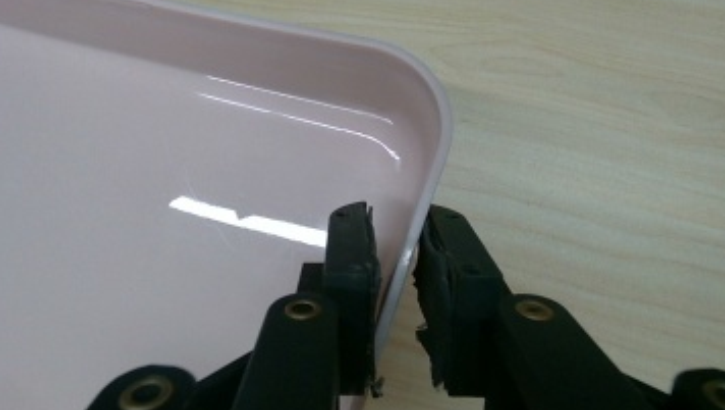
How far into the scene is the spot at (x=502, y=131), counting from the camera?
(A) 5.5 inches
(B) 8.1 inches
(B)
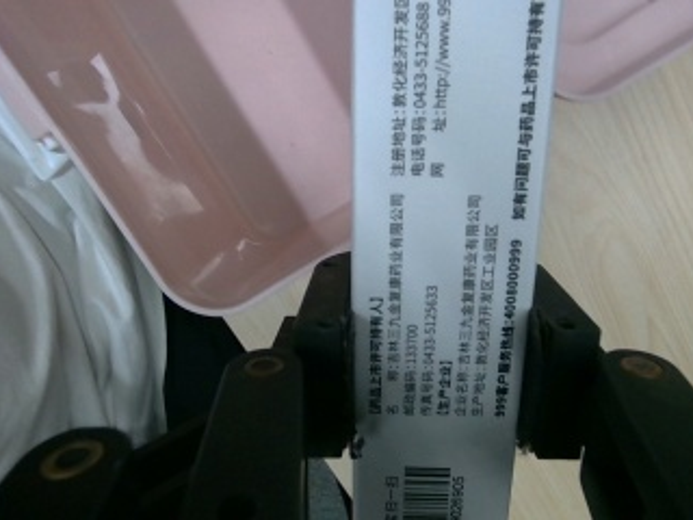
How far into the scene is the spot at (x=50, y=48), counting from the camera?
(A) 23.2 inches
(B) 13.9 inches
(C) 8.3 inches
(C)
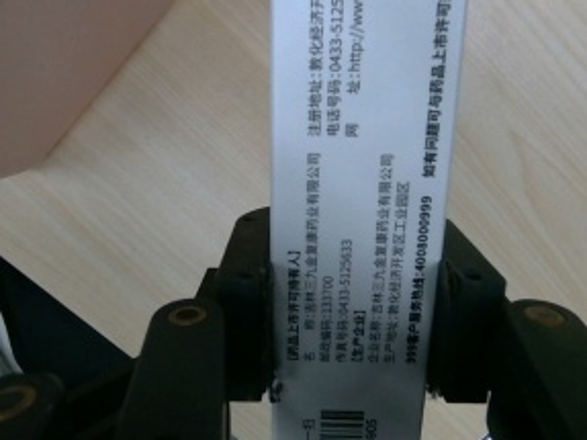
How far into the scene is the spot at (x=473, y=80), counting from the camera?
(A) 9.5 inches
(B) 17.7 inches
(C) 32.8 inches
(A)
